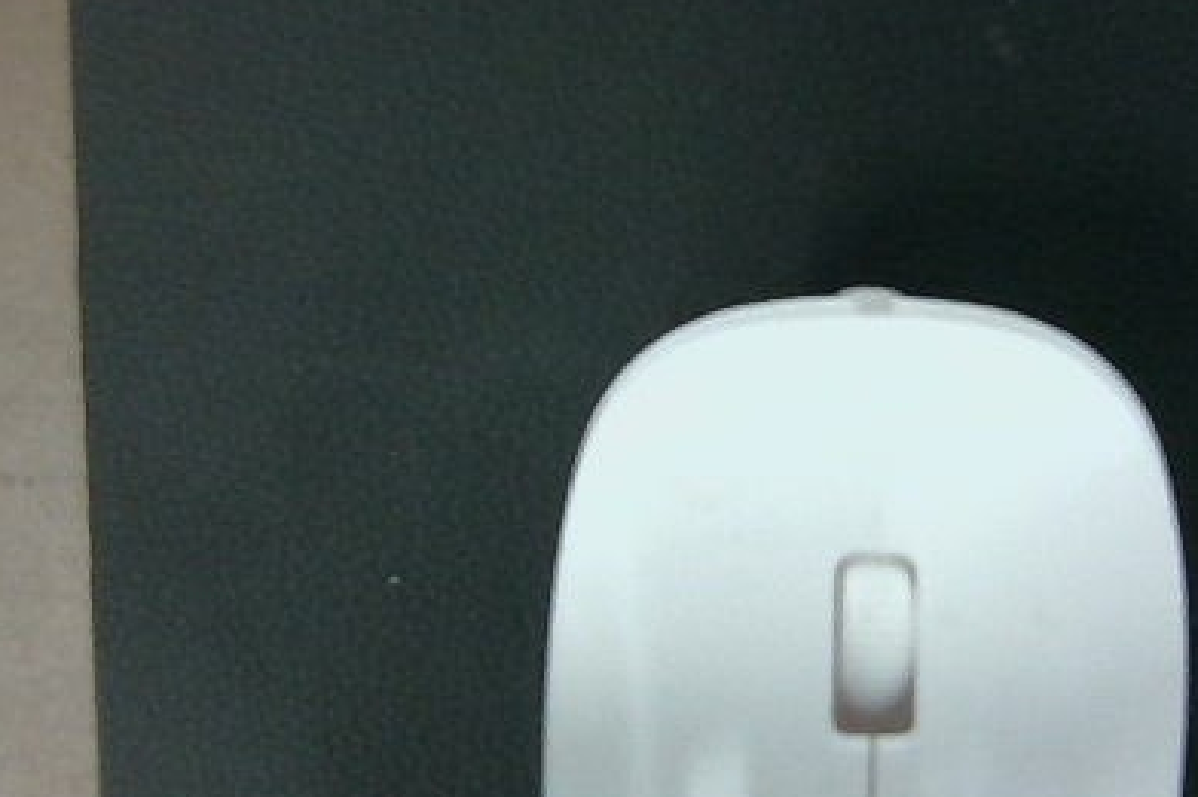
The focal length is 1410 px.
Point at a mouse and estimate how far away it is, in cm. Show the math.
Position in the image: (863, 722)
Opposite edges: (548, 672), (1185, 728)
Apparent size = sqrt((1185 - 548)^2 + (728 - 672)^2) = 639 px
True size ≈ 5.8 cm
Depth = focal length * true size / apparent size = 1410 * 5.8 / 639 = 12.8 cm
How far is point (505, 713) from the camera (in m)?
0.170
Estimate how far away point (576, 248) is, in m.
0.158
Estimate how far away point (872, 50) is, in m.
0.153
